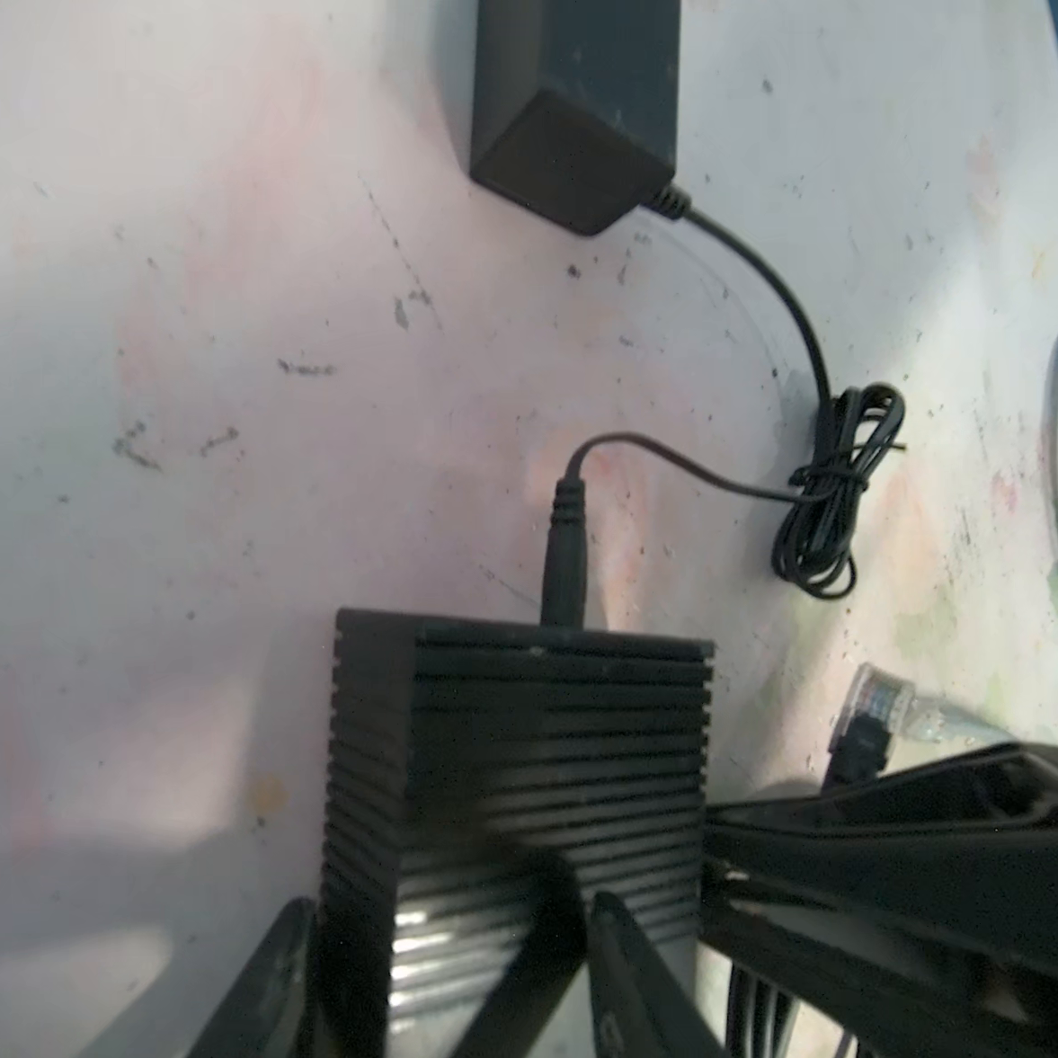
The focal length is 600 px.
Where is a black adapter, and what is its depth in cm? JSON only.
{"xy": [576, 45], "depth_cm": 10.6}
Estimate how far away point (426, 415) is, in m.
0.117
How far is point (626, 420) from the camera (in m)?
0.145
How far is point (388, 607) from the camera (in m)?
0.111
